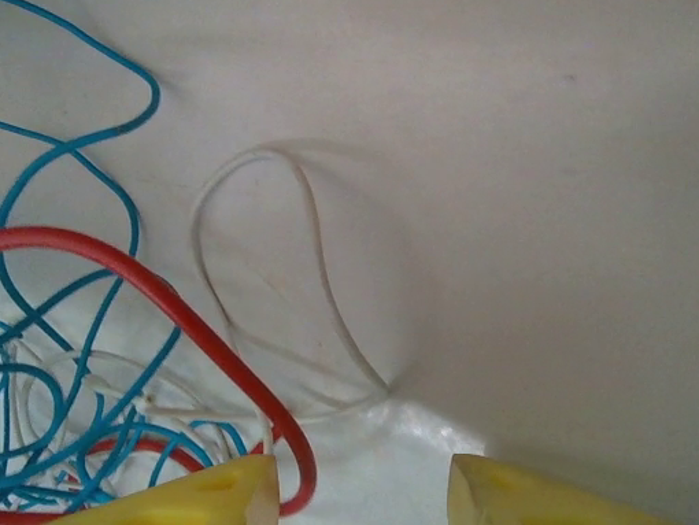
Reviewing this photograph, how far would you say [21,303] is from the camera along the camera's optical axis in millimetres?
184

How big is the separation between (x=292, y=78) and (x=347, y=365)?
0.06 m

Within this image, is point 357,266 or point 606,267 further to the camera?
point 357,266

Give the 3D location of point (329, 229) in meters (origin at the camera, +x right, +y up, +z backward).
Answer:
(-0.004, 0.006, -0.108)

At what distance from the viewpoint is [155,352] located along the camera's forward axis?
14.7 centimetres

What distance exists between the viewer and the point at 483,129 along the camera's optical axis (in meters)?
0.09

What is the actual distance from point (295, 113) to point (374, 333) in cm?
4.6

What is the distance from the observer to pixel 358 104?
0.327 ft

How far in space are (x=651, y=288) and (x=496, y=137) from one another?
1.29 inches

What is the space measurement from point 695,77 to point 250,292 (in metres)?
0.09

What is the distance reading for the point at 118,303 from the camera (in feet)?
0.50

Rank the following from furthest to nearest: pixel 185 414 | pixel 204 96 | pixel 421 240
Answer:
1. pixel 185 414
2. pixel 204 96
3. pixel 421 240

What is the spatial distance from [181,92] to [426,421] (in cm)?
9.0

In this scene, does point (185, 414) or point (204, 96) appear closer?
point (204, 96)

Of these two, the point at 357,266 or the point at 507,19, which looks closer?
the point at 507,19

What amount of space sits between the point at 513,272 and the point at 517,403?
23 millimetres

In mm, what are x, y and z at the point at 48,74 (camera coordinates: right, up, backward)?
(-83, 52, -151)

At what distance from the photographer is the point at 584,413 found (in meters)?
0.09

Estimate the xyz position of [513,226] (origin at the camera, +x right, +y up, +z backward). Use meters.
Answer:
(0.027, 0.006, -0.088)

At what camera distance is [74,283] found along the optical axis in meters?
0.16

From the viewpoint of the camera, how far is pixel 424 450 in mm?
104

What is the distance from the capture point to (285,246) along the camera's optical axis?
115 millimetres

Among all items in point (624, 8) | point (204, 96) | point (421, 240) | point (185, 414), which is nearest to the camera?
point (624, 8)
